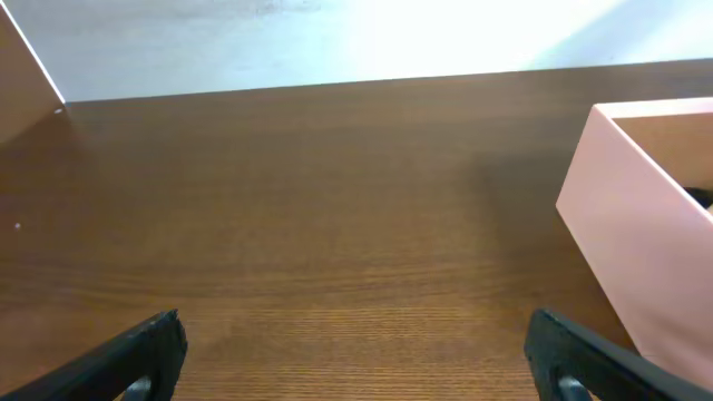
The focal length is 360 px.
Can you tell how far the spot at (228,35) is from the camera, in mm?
557
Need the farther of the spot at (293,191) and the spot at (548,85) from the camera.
spot at (548,85)
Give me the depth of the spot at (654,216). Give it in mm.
207
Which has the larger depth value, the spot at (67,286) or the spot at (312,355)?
spot at (67,286)
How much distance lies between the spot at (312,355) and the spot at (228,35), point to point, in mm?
508
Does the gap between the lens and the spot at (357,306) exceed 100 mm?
Yes
